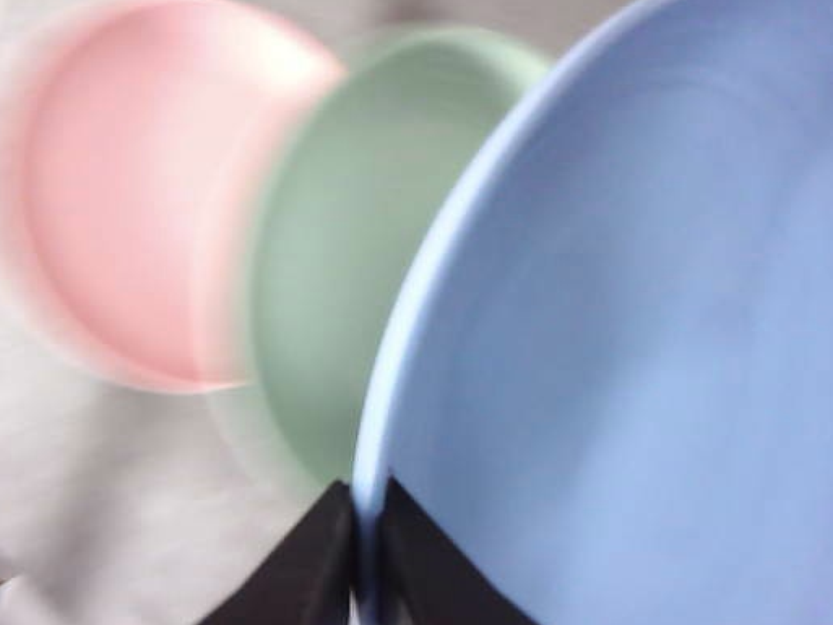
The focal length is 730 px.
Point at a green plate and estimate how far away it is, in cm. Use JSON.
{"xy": [366, 176], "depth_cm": 27.2}
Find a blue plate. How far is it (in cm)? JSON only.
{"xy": [617, 392], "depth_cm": 18.3}
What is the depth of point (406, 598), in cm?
8.6
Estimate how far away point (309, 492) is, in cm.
27.9
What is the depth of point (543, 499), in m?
0.172
